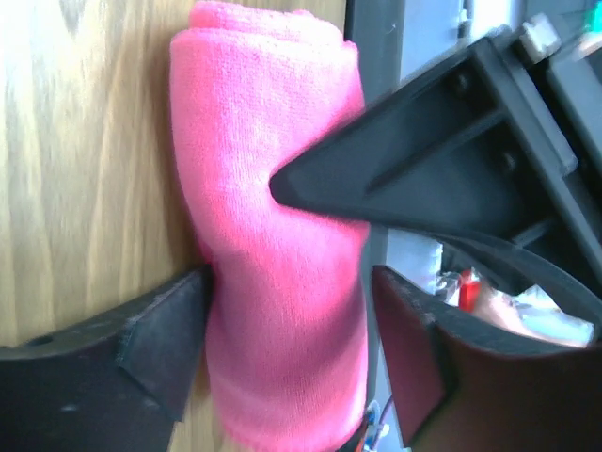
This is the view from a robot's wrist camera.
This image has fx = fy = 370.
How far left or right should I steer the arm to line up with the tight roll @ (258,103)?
The lateral offset of the tight roll @ (258,103) from the gripper fingertips is 1 centimetre to the left.
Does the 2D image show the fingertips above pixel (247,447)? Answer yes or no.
Yes.
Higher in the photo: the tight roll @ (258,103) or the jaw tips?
In the photo, the tight roll @ (258,103) appears higher than the jaw tips.
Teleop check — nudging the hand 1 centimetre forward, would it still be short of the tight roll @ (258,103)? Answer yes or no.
Yes
